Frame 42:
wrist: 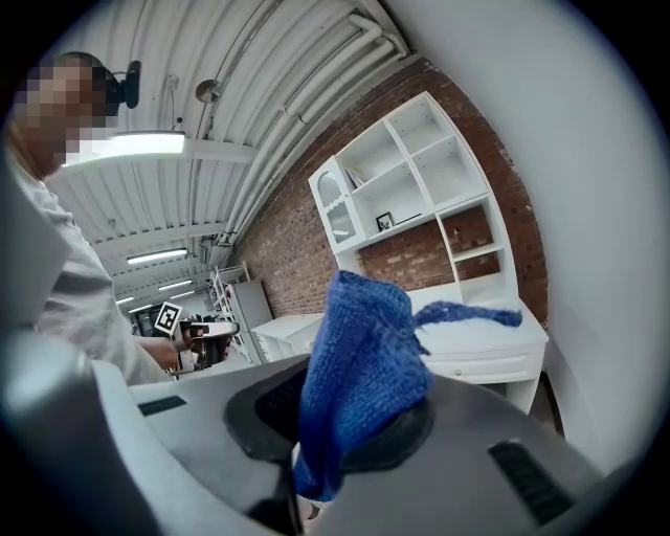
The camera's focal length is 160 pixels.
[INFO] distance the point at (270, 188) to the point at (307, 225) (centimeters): 92
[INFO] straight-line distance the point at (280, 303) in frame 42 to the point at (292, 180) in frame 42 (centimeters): 180
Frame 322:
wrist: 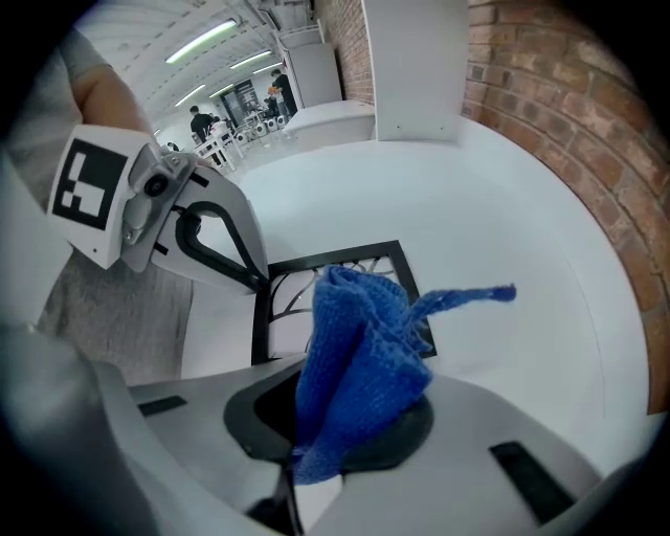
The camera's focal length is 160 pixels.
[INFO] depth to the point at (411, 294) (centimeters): 13
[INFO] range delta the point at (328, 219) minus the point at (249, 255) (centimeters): 7
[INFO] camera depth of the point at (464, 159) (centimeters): 25
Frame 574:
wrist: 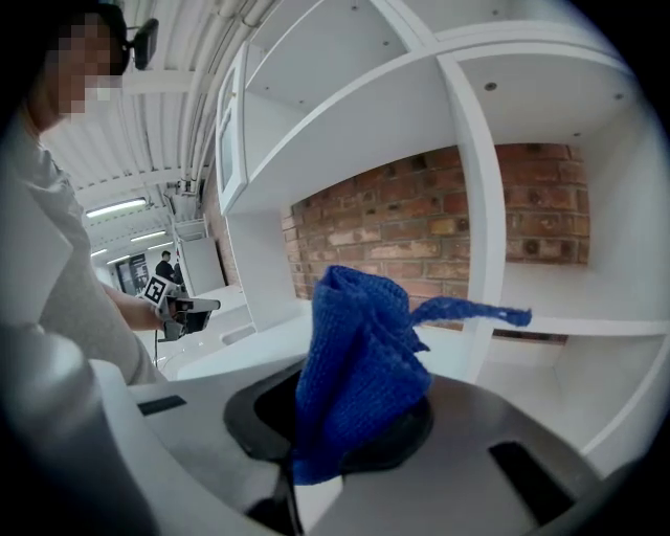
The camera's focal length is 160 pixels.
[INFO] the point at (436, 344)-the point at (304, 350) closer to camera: point at (436, 344)
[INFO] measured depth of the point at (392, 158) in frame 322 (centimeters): 27
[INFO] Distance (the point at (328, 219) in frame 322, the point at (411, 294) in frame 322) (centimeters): 14
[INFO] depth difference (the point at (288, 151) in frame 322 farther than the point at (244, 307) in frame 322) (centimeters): 206
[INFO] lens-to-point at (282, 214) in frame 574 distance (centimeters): 79
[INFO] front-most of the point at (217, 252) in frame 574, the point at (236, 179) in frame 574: point at (236, 179) in frame 574
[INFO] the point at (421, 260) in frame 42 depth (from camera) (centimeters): 105
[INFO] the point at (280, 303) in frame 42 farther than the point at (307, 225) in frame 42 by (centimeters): 74
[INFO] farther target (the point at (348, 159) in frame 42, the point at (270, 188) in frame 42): point at (270, 188) in frame 42
